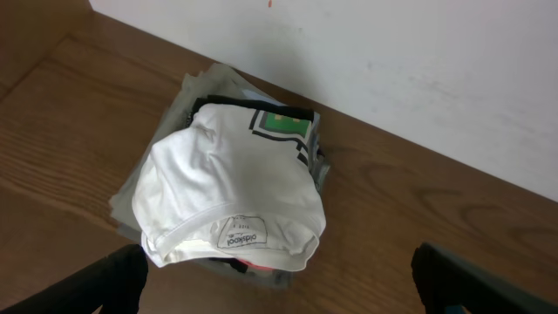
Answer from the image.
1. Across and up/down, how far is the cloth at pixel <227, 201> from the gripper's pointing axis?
Left by 6.2 centimeters and down by 12.1 centimeters.
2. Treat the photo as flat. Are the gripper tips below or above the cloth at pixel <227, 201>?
Below.
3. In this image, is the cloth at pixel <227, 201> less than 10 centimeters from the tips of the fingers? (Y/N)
N.
